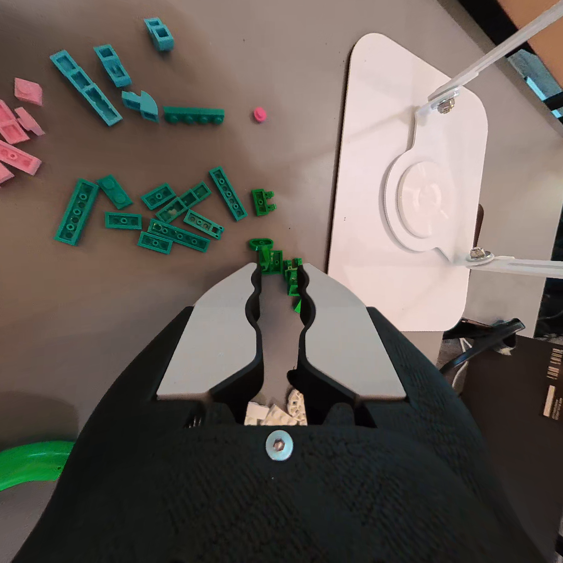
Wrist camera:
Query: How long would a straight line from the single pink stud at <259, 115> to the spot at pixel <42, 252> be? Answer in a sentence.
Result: A string stretched from the single pink stud at <259, 115> to the spot at pixel <42, 252> would measure 139 mm.
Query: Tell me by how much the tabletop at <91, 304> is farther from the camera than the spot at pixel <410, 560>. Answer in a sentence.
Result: From the camera, the tabletop at <91, 304> is more distant than the spot at pixel <410, 560> by 88 mm.
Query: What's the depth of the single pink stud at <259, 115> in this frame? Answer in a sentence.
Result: Measured from the camera, the single pink stud at <259, 115> is 146 mm away.
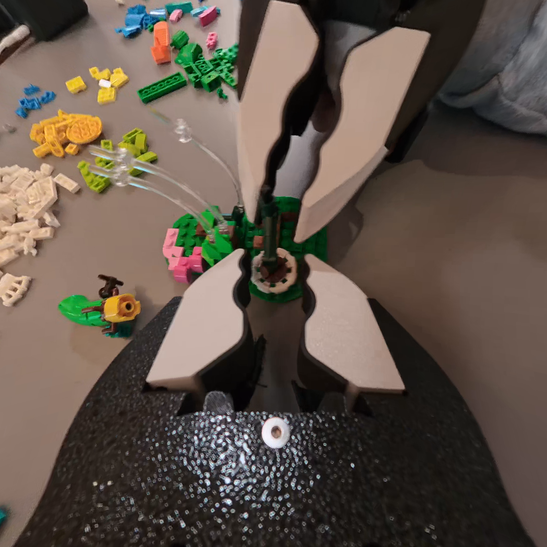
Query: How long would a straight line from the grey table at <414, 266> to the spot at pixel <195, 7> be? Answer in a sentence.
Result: A string stretched from the grey table at <414, 266> to the spot at pixel <195, 7> would measure 391 mm.
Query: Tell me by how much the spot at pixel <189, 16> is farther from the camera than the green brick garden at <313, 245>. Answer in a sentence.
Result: From the camera, the spot at pixel <189, 16> is more distant than the green brick garden at <313, 245> by 123 mm.
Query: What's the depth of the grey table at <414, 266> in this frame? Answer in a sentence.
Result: Measured from the camera, the grey table at <414, 266> is 149 mm away.
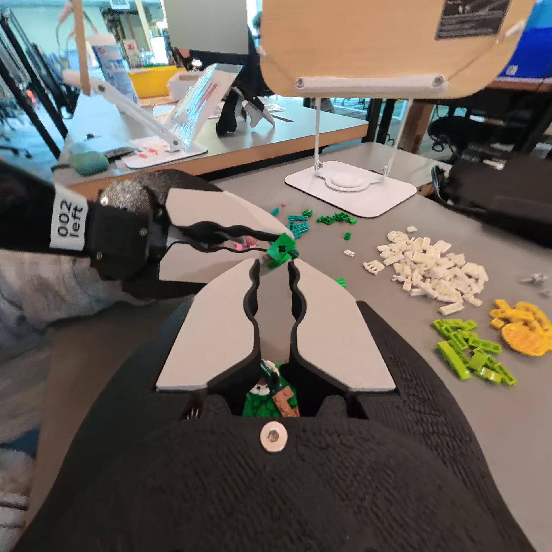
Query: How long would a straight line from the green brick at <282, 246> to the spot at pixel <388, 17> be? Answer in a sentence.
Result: A string stretched from the green brick at <282, 246> to the spot at pixel <388, 17> would measure 397 mm.
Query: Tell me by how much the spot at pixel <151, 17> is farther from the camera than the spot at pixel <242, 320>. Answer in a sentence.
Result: From the camera, the spot at pixel <151, 17> is more distant than the spot at pixel <242, 320> by 3871 mm.
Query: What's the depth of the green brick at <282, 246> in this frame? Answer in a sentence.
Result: Measured from the camera, the green brick at <282, 246> is 137 mm away.
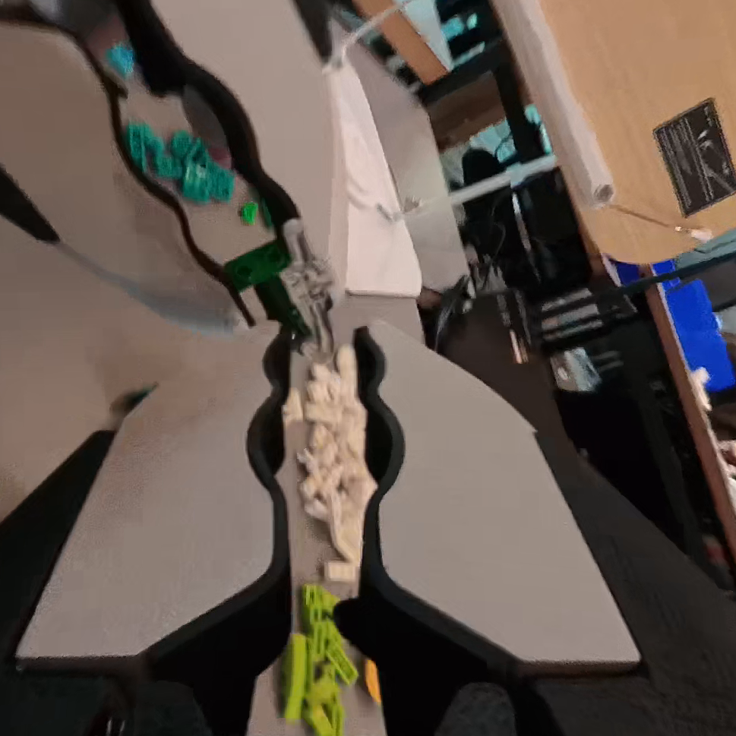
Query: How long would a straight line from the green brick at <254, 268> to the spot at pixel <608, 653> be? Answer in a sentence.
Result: A string stretched from the green brick at <254, 268> to the spot at pixel <608, 653> would measure 112 mm.
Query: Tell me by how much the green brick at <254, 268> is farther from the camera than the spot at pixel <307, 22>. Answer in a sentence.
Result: From the camera, the green brick at <254, 268> is more distant than the spot at pixel <307, 22> by 22 mm.
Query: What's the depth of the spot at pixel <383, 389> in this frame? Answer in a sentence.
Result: Measured from the camera, the spot at pixel <383, 389> is 104 mm away.
